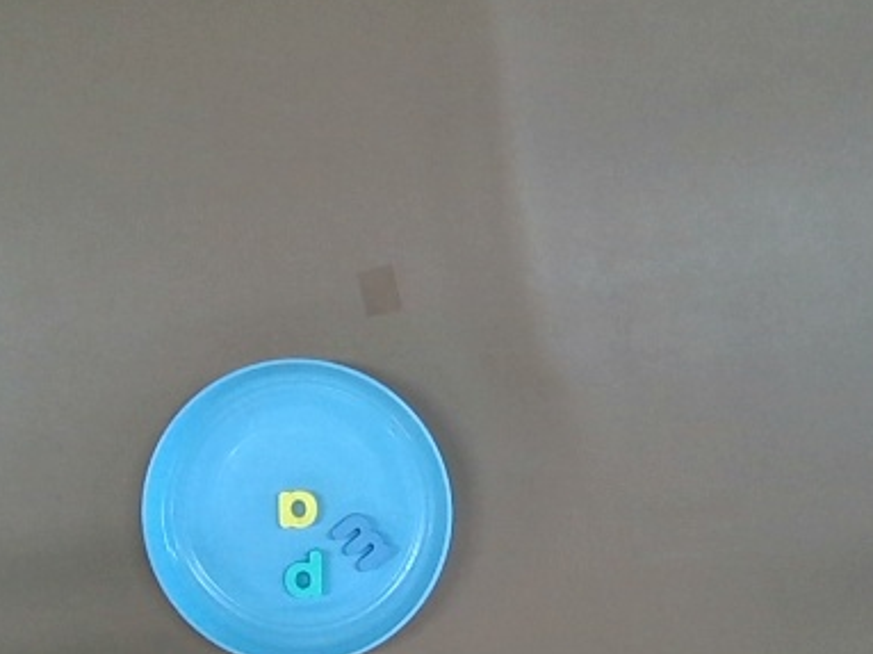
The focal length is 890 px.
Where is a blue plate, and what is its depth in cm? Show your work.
Pixel: (299, 497)
Edges: (142, 513), (450, 513)
Size in the image = 450 - 142 = 308 px
Actual size ~ 19.7 cm
Distance from the camera = focal length * actual size / size in the image = 890 * 19.7 / 308 = 56.9 cm
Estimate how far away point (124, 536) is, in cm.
58.9
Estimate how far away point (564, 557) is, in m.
0.588
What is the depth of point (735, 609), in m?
0.589
